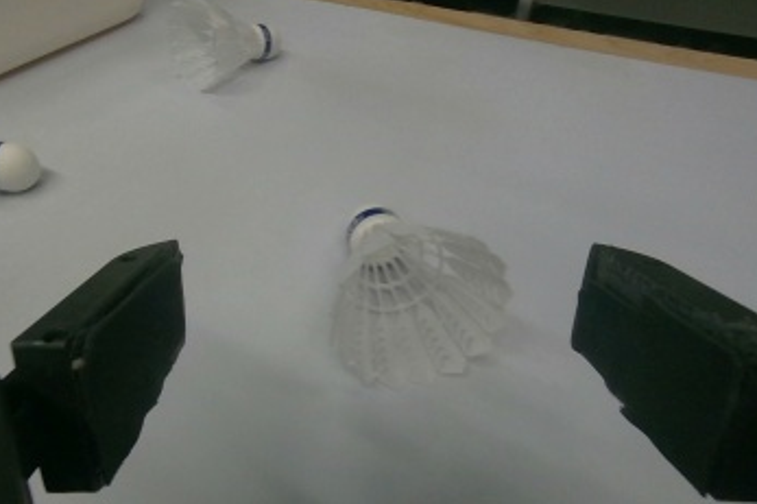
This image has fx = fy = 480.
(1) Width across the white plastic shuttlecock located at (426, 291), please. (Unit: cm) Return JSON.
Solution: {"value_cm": 6.5}
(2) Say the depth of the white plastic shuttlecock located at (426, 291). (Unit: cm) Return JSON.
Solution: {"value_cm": 19.5}
